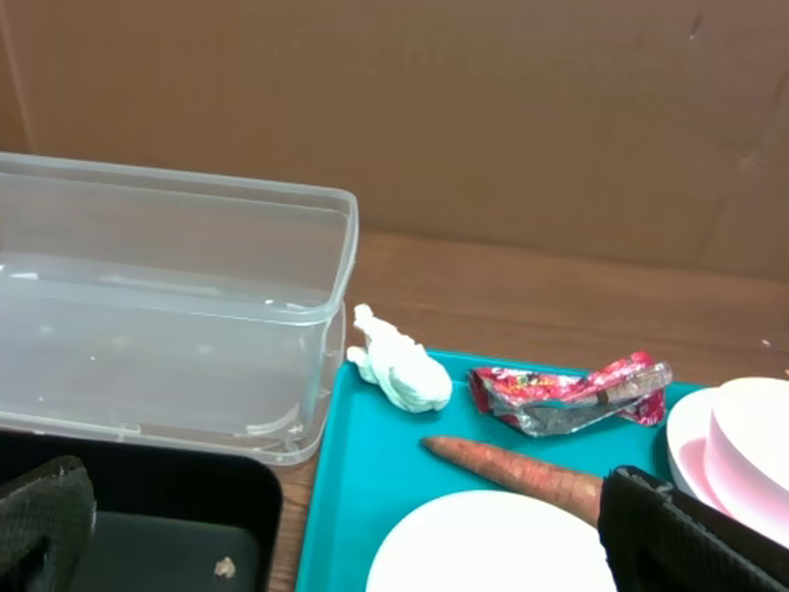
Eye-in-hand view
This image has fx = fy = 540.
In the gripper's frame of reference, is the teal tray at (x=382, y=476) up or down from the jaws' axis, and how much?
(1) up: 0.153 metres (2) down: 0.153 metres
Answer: 2
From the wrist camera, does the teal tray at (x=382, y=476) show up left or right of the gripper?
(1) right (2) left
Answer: 1
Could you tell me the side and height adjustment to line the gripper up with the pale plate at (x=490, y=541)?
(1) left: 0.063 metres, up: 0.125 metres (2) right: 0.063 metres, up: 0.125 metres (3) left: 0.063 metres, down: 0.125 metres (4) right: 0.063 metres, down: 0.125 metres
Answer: 4
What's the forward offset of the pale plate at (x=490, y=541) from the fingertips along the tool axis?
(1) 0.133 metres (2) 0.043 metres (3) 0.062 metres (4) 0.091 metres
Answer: 4
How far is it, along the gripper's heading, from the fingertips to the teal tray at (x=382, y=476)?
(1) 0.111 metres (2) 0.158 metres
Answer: 2
